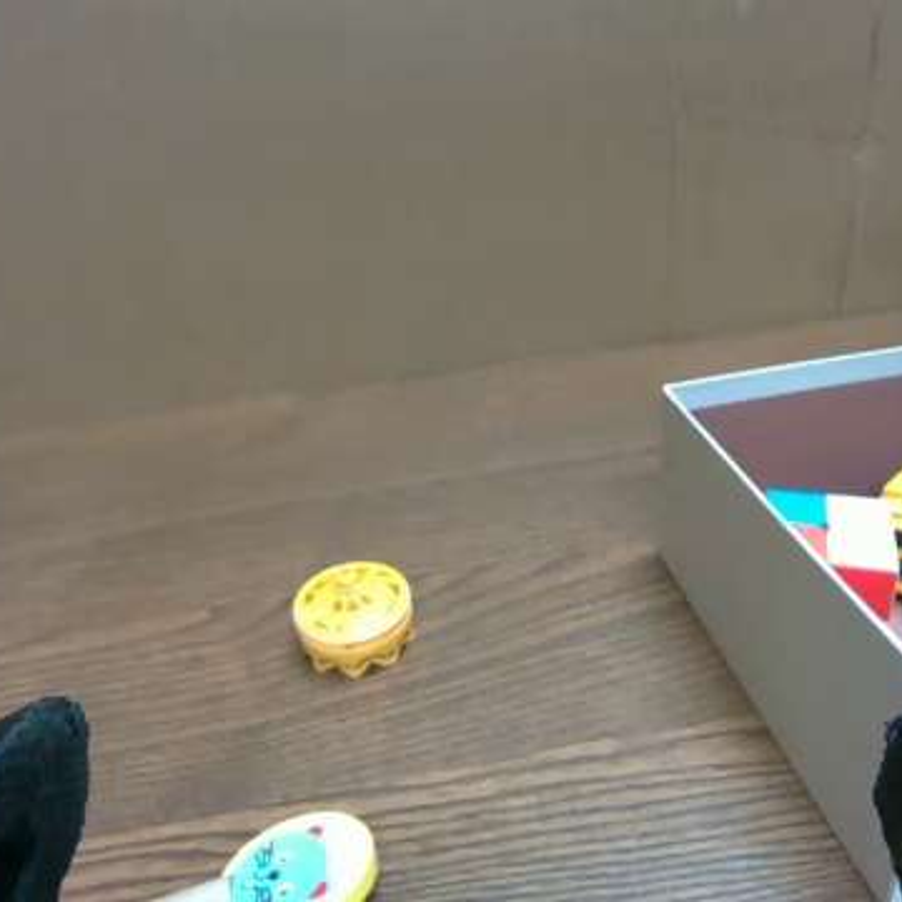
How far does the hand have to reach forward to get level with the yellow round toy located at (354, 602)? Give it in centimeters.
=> roughly 21.5 centimeters
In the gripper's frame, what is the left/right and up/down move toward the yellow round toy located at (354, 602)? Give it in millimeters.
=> left: 57 millimeters, down: 139 millimeters
